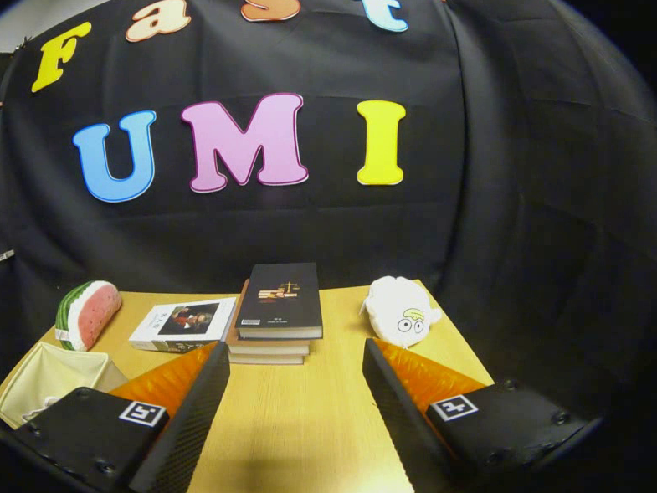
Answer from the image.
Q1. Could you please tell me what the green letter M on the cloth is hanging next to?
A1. The letter M is actually pink-purple rather than green, and it hangs between the U and the I.

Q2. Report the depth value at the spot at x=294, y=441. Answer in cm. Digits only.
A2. 33.3

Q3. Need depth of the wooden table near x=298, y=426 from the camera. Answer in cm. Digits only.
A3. 36.6

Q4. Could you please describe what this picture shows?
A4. A two-fingered gripper is held over a light wooden table with books, a watermelon-slice plush, a white plush toy and a cream container, in front of a black cloth with colourful letters on it.

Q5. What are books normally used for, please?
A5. Reading.

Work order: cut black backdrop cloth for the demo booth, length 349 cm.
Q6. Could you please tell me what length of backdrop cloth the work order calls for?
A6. The work order calls for a length of 349 cm.

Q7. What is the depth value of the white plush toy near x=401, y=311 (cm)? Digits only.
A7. 53.3

